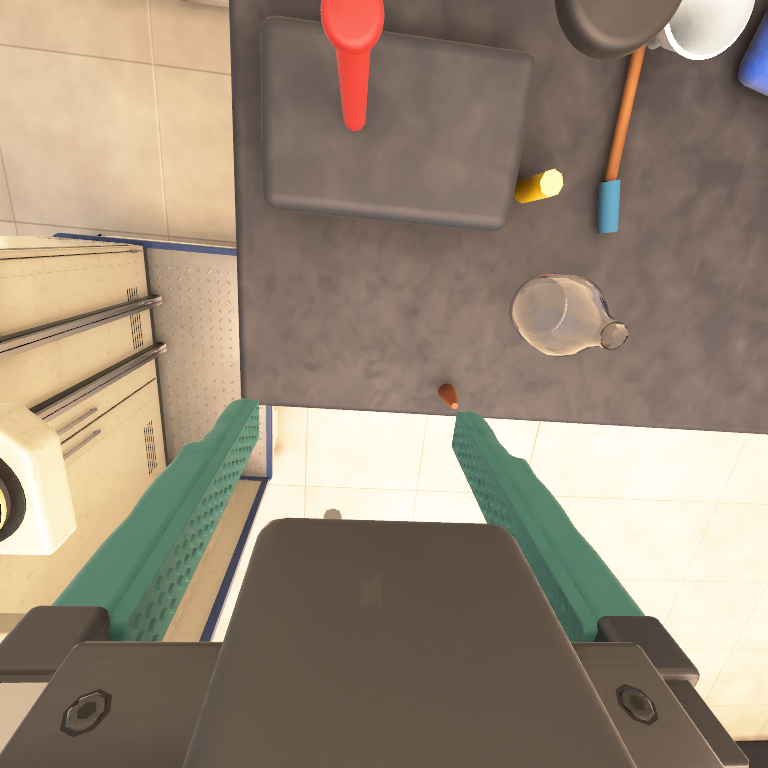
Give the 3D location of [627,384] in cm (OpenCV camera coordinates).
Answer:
(33.2, 0.1, 54.8)

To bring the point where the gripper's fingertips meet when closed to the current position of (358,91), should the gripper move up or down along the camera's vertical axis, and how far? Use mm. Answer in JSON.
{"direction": "up", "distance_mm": 209}

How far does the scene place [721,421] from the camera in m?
0.58

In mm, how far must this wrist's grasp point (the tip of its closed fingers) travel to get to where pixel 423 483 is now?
1532

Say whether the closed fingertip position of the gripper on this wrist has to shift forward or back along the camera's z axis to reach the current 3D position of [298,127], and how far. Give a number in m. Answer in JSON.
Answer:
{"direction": "forward", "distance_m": 0.210}

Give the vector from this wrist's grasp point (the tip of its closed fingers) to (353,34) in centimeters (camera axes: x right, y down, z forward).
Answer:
(-0.4, -18.2, 2.2)

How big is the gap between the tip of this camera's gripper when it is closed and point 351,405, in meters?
0.37

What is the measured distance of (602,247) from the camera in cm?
48.3

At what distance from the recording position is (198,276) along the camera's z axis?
1159 millimetres

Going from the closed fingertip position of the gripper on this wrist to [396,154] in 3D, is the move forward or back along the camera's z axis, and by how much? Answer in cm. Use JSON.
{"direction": "forward", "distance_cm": 22.3}

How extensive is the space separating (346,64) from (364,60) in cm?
1.1

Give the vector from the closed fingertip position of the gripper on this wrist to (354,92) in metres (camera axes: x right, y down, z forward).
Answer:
(-0.009, -0.209, 0.097)

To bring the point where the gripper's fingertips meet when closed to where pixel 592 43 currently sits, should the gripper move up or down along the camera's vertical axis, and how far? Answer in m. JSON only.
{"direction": "up", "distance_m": 0.145}

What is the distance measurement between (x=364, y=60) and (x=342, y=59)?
0.040 feet

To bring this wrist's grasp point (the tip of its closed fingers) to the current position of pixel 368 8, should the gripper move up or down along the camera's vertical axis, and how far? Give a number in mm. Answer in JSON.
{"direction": "up", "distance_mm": 191}

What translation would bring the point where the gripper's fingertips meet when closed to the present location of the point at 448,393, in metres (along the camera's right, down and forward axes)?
(0.092, -0.005, 0.338)

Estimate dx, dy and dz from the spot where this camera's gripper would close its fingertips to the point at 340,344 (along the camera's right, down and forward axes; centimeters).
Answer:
(-4.4, -6.6, 33.6)

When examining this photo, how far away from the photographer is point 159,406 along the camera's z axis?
1253 mm

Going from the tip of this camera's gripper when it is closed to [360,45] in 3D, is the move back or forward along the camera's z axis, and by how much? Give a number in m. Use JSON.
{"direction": "forward", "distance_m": 0.025}

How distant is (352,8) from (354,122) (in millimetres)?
154
